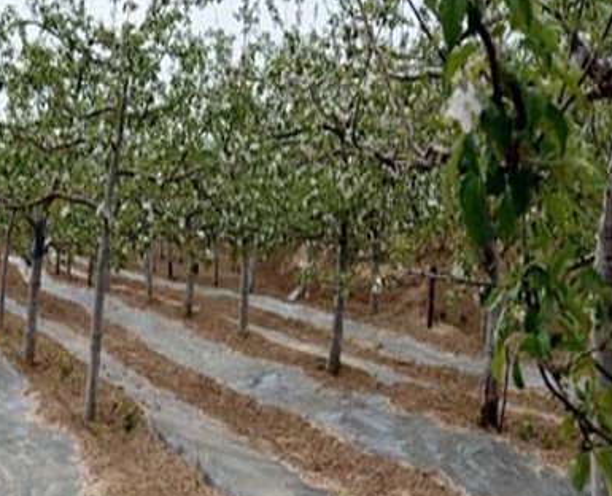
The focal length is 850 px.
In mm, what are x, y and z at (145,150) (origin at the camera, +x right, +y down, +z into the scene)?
(-2616, -1602, 13891)

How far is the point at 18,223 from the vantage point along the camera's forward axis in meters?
20.1

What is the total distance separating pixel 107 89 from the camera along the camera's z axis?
11623 mm

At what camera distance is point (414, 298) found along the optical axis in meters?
27.8

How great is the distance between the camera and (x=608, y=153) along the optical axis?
16.0 ft

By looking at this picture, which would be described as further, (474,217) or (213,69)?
(213,69)

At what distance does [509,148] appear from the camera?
168 centimetres

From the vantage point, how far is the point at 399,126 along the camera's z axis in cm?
397

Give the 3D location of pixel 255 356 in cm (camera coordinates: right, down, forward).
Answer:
(-109, 234, 1861)

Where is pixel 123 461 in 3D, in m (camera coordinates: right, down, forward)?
(-2.15, 2.51, 10.30)

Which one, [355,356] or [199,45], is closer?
[199,45]

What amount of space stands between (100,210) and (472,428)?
619 cm

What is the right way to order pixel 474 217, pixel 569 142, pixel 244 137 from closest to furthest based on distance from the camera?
pixel 474 217 < pixel 569 142 < pixel 244 137

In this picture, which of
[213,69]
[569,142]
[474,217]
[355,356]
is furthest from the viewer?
[355,356]

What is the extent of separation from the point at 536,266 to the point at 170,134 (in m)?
11.0

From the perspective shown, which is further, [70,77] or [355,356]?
[355,356]

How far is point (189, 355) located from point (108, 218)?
8.02 metres

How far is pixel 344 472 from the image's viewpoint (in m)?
10.9

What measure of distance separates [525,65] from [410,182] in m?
11.1

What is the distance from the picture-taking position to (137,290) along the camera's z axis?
31403 millimetres

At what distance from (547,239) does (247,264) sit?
17.9m

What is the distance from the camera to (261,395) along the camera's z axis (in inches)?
605

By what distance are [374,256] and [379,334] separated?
7.14 metres
